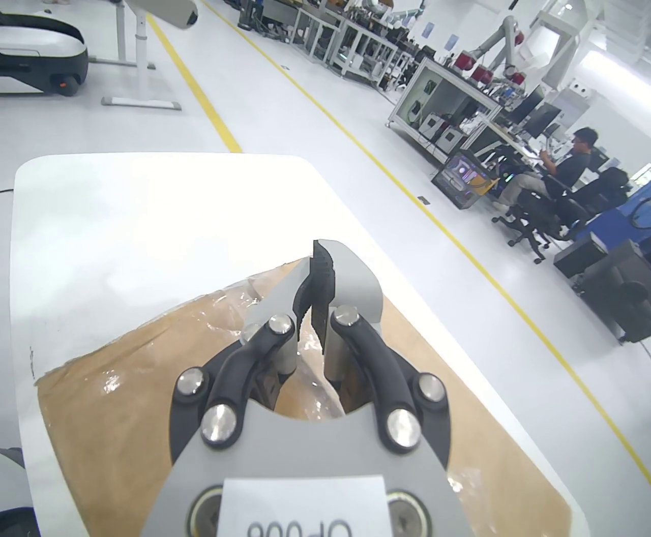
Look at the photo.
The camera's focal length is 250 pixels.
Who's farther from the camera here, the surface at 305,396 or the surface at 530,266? The surface at 530,266.
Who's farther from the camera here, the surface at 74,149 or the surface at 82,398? The surface at 74,149.
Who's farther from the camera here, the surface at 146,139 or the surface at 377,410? The surface at 146,139.
